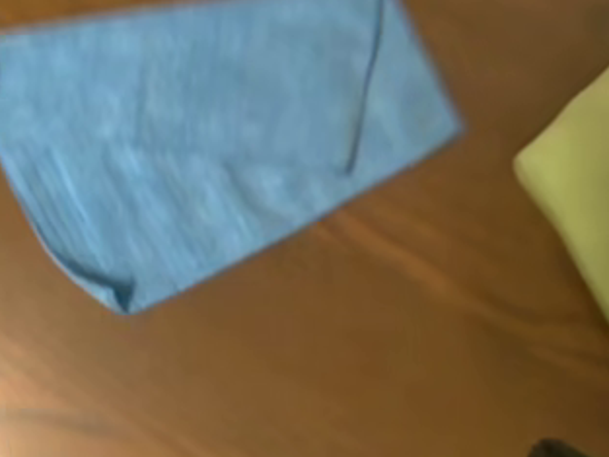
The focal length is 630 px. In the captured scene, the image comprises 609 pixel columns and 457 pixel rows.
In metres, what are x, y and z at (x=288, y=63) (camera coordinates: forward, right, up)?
(0.459, -0.012, 0.118)

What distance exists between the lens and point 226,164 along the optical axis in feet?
1.430

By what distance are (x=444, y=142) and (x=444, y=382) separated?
0.169 meters

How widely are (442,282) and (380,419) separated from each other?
10.2 cm

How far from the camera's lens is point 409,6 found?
0.486 metres

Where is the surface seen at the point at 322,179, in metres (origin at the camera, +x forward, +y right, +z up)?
(0.445, 0.011, 0.033)

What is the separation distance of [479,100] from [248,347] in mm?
246

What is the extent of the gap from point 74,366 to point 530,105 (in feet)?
1.221

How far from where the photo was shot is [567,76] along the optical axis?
0.494 meters

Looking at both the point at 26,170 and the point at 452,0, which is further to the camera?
the point at 452,0

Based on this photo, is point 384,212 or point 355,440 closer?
point 355,440

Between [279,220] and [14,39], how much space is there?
224mm

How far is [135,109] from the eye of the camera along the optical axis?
43.3cm

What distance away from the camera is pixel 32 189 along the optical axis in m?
0.411

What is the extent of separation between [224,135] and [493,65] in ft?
0.681

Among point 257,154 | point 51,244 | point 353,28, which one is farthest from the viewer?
point 353,28

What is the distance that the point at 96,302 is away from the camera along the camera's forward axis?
1.328 ft

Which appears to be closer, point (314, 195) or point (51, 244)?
point (51, 244)

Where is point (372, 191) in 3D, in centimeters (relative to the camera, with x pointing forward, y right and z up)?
(45.1, 4.7, 2.5)

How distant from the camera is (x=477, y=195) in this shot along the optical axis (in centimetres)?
46.2

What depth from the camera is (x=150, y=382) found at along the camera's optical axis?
40.0 cm

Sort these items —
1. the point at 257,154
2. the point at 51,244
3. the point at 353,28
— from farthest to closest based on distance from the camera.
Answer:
1. the point at 353,28
2. the point at 257,154
3. the point at 51,244

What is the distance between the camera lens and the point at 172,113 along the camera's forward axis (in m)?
0.437
